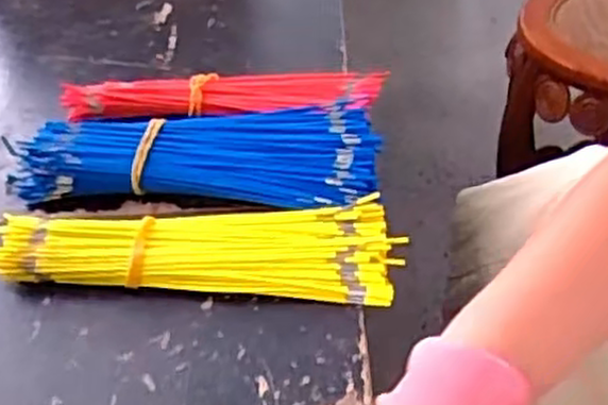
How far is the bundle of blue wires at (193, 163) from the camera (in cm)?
56.7
